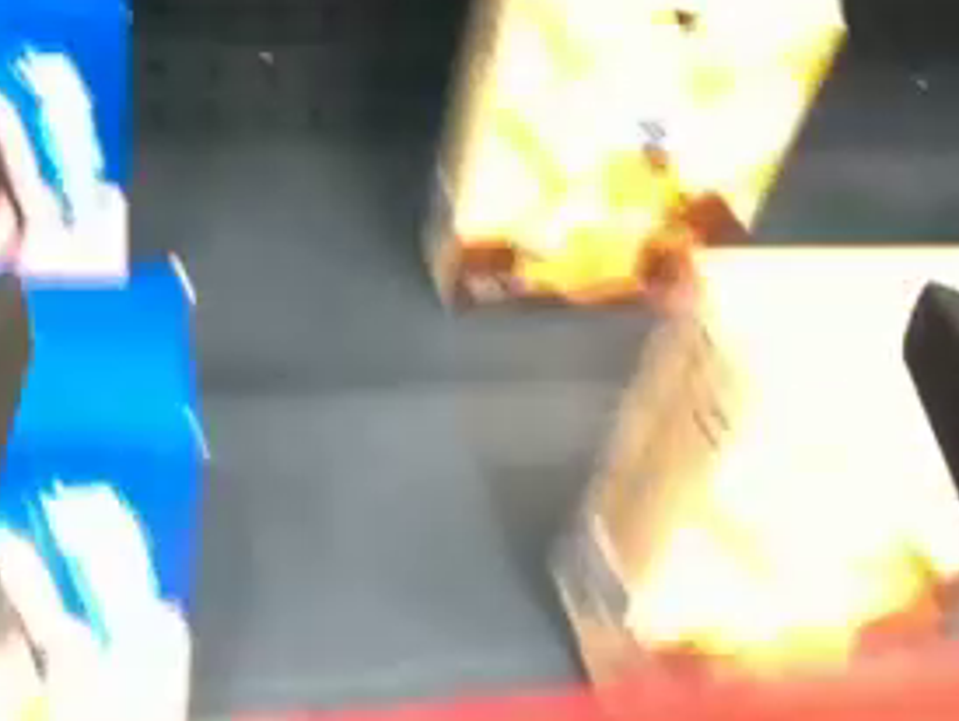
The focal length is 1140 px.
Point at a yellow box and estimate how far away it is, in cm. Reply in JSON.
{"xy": [652, 47], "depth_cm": 38.5}
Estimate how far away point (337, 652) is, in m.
0.33
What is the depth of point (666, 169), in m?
0.42
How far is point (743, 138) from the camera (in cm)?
42.3
